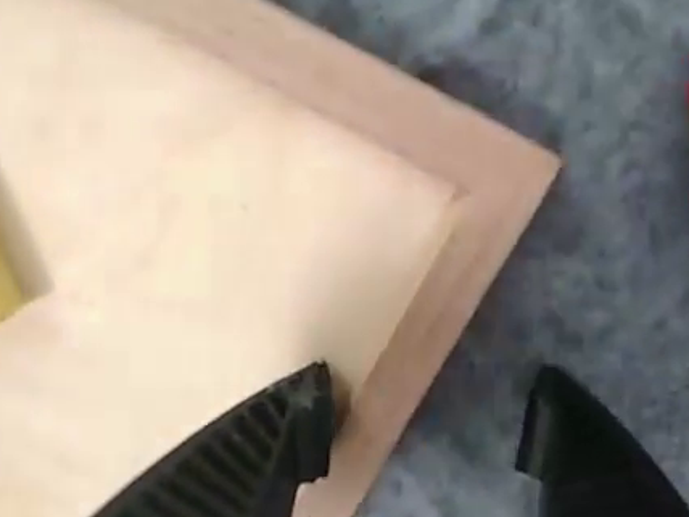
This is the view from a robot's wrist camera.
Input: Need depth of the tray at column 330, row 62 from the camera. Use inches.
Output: 4.0
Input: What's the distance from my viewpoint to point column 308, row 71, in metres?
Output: 0.102
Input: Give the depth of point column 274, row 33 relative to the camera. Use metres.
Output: 0.101
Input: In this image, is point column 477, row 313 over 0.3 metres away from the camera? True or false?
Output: false
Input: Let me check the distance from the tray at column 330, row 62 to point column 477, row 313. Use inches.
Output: 1.9
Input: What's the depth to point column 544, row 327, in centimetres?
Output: 12.1
